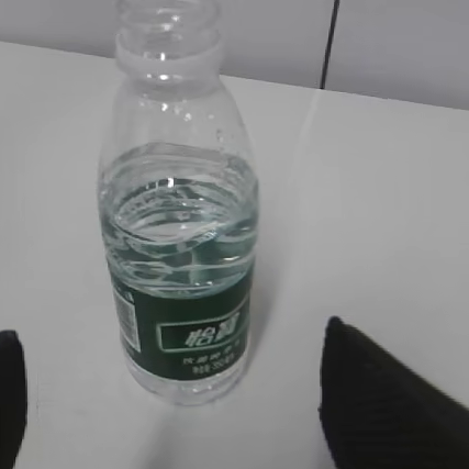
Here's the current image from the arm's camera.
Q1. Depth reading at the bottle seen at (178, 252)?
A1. Roughly 18.4 cm.

